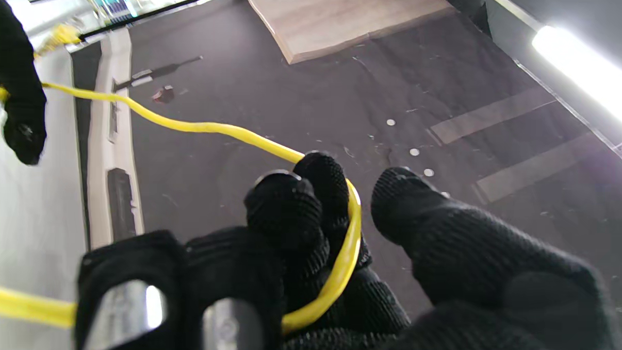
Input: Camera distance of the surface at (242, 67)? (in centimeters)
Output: 78.2
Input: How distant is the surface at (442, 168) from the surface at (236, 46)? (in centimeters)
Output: 66.4
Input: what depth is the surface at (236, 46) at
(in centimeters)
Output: 83.2
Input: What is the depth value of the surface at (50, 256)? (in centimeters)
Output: 41.5
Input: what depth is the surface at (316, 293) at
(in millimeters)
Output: 96
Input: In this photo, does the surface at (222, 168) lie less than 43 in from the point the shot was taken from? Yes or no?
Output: Yes.
